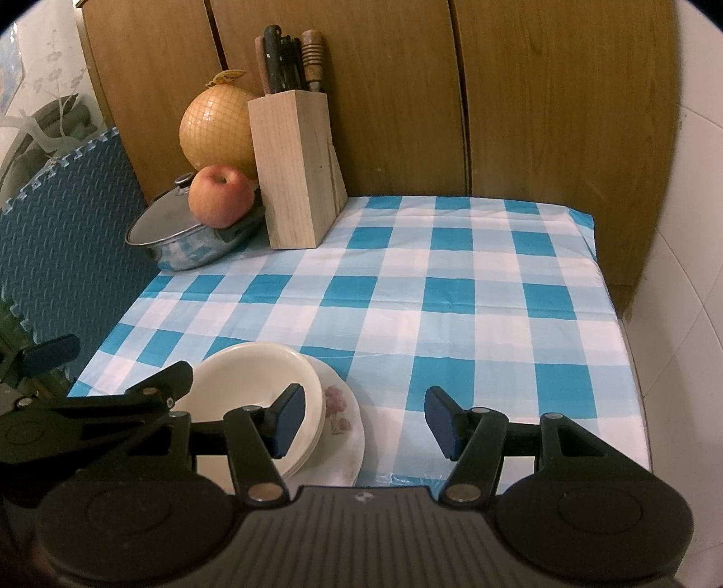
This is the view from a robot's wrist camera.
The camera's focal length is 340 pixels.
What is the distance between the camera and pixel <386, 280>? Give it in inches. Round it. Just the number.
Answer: 15
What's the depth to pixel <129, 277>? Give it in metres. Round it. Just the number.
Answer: 0.77
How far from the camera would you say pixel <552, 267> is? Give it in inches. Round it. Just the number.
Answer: 14
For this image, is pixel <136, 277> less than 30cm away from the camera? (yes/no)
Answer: no
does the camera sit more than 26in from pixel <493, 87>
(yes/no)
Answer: no
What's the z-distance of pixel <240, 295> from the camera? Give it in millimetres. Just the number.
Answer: 406
